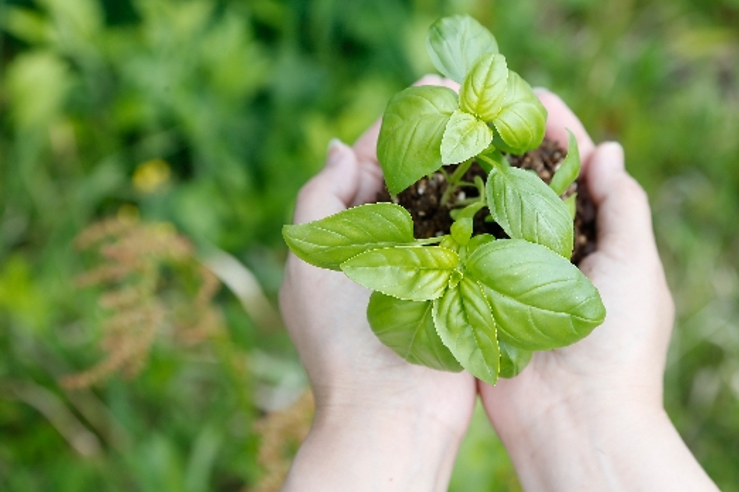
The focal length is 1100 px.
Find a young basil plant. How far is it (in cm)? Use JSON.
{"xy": [462, 265], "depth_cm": 43.9}
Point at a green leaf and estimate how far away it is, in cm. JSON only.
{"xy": [535, 294], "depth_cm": 42.0}
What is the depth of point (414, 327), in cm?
44.6
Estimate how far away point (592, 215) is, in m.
0.55
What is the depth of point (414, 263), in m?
0.42
